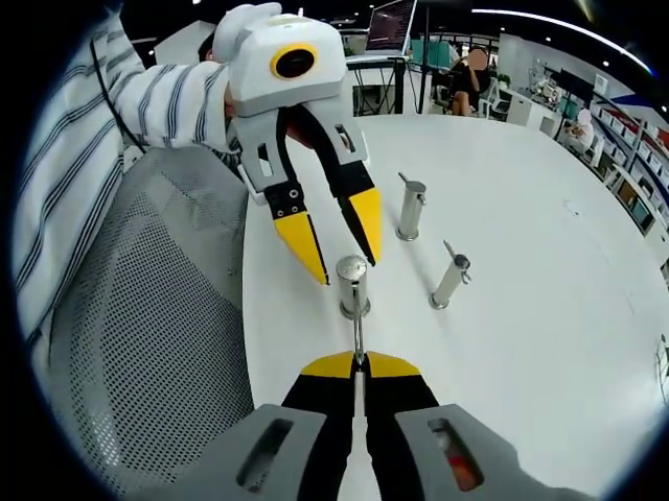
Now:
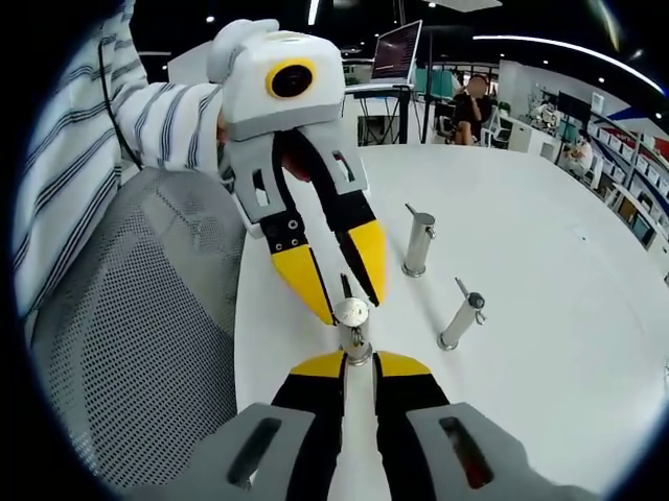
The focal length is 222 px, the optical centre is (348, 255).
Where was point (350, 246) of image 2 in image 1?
[351, 211]
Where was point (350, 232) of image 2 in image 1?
[351, 198]
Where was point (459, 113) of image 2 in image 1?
[456, 83]
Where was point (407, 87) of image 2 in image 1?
[402, 59]
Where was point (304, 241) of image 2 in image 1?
[303, 208]
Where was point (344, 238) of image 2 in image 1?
[346, 204]
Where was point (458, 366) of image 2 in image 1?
[448, 325]
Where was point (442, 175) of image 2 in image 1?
[437, 145]
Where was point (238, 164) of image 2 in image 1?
[245, 138]
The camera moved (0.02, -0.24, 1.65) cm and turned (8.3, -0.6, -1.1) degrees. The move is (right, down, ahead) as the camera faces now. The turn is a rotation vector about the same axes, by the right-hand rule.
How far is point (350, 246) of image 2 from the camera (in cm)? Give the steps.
Match in image 1: (351, 211)
Lens distortion: small
With the camera's turn undone = (351, 211) rotated by (-8.3, 0.6, 1.1) degrees = (354, 244)
Shift in x = 354 - 350 = 4 px, too small to triangulate
Estimated depth ≈ 12.7 cm
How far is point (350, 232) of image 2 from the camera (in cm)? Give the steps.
Match in image 1: (351, 198)
Lens distortion: small
With the camera's turn undone = (351, 198) rotated by (-8.3, 0.6, 1.1) degrees = (354, 231)
Shift in x = 354 - 350 = 4 px, too small to triangulate
Estimated depth ≈ 12.4 cm
